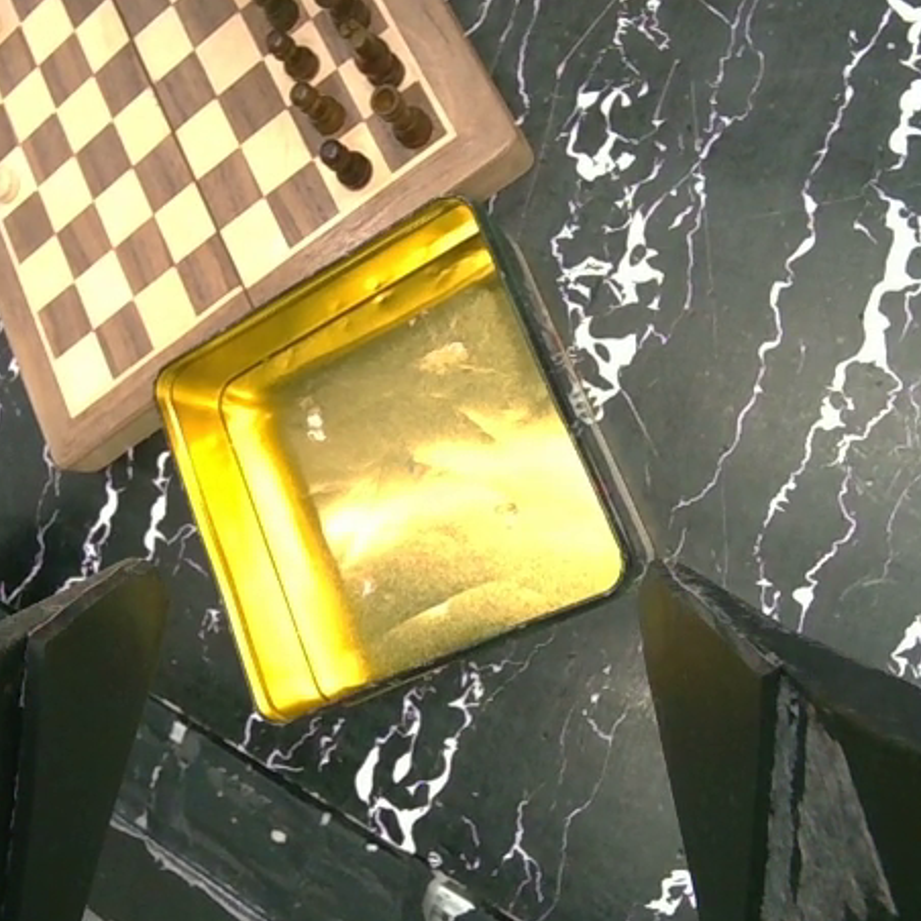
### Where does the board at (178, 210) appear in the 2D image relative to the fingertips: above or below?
The board at (178, 210) appears above the fingertips in the 2D image.

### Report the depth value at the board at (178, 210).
It's 43.5cm away.

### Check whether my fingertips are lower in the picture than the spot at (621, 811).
No.

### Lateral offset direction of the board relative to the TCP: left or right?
My answer: left.

